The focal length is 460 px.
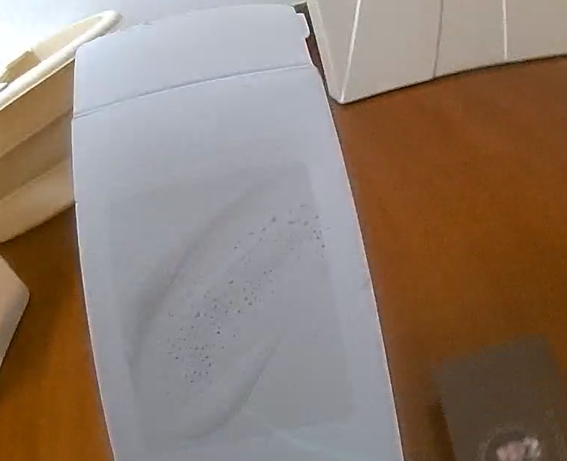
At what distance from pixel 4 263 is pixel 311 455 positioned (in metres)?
0.46

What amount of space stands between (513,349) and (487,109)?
37.5 cm

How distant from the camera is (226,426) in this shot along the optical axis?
0.262ft

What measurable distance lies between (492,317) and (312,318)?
25.8 centimetres

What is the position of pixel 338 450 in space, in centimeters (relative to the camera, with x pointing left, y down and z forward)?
(-1.1, 4.2, 8.0)

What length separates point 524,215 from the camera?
1.208 feet

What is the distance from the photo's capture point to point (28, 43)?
25.72 inches

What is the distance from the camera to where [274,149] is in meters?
0.10

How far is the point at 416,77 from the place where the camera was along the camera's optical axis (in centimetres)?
57.8

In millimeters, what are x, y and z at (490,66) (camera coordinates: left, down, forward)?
(-293, -258, 596)

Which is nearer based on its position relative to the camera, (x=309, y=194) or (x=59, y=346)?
(x=309, y=194)

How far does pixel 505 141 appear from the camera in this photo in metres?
0.46

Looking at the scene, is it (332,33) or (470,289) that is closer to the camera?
(470,289)

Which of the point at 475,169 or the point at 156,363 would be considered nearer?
the point at 156,363

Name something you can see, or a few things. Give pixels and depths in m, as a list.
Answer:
- tall white EastBuy carton [229, 329]: 0.086 m

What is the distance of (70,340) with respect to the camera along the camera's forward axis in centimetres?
38.9

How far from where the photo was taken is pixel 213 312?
0.284ft

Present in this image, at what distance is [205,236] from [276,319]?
22 millimetres
